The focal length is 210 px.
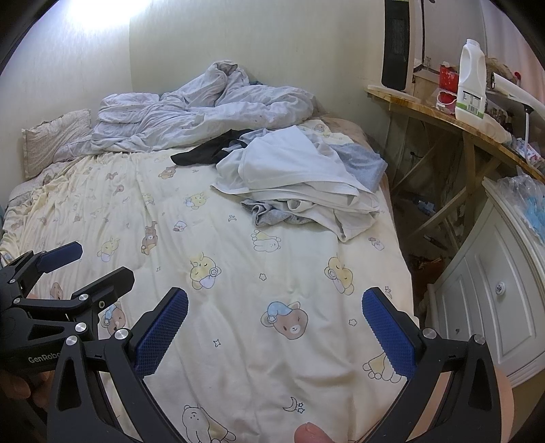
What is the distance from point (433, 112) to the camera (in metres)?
0.282

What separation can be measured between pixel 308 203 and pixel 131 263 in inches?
12.05

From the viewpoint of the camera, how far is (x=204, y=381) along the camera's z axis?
0.158m

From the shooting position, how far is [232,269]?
27.9 centimetres

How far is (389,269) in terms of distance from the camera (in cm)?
27.3

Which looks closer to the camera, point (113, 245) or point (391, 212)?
point (113, 245)

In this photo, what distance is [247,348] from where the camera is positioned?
190 mm

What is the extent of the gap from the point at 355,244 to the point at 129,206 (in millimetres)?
483

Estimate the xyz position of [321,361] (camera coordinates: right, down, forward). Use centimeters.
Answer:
(4.5, 12.3, 16.4)

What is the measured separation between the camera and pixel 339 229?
0.329 m

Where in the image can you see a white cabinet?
(494, 290)

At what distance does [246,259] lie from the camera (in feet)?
0.959

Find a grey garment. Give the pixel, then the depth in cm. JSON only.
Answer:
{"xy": [269, 211], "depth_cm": 35.1}

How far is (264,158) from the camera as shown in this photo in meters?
0.375

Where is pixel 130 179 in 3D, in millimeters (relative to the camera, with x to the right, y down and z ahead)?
(-438, -152, 528)

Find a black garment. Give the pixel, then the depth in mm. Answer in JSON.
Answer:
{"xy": [204, 153], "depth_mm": 550}

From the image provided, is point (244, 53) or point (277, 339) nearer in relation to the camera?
point (277, 339)

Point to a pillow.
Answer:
[55, 140]

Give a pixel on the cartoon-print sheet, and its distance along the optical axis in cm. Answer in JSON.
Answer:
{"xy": [238, 341], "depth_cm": 19.8}

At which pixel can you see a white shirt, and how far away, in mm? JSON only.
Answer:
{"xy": [293, 174], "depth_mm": 342}

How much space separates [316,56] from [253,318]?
1.257 meters

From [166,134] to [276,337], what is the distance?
0.831 meters

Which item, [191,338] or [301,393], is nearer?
[301,393]
